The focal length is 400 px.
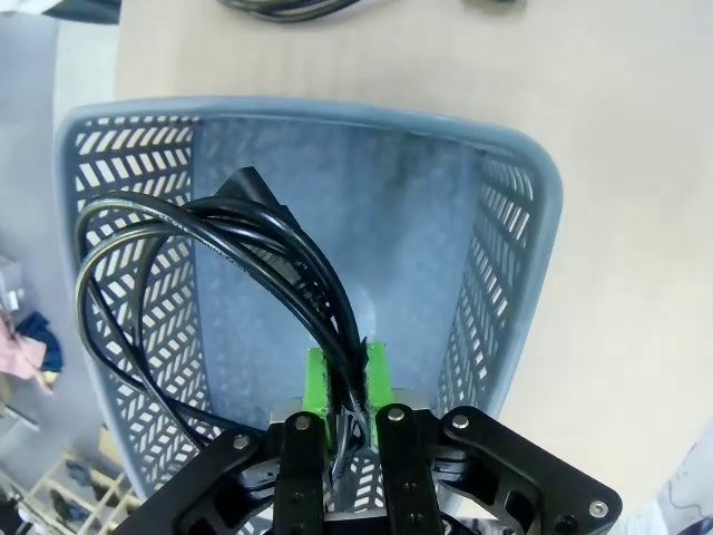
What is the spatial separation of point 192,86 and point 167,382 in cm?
22.6

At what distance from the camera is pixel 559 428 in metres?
0.311

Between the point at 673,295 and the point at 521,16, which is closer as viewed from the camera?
the point at 521,16

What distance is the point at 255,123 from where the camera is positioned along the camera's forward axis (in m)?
0.255

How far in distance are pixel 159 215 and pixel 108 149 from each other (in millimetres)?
109

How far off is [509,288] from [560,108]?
5.61 inches

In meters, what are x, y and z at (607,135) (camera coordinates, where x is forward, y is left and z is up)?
(0.219, -0.164, 0.090)

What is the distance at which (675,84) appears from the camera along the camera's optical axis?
19.2cm

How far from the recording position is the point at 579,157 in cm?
22.8

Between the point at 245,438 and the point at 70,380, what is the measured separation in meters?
2.461

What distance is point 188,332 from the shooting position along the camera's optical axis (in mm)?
310

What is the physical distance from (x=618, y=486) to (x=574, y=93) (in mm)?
393

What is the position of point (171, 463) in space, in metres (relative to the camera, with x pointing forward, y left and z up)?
(0.295, 0.160, -0.163)

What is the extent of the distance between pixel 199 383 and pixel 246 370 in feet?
0.160

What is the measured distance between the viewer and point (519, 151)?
0.120m

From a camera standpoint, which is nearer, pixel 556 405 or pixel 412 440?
pixel 412 440

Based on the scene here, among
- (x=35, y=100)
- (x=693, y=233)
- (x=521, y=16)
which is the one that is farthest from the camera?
(x=35, y=100)

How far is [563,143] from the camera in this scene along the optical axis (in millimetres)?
227

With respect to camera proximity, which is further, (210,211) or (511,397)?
(511,397)

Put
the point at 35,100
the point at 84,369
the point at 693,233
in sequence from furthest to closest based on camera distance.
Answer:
the point at 84,369 > the point at 35,100 > the point at 693,233

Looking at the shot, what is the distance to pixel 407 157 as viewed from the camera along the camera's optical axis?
24.8cm

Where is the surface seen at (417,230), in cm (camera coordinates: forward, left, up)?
(26.5, -3.9, 2.9)

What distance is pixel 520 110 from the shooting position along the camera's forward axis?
0.739 ft
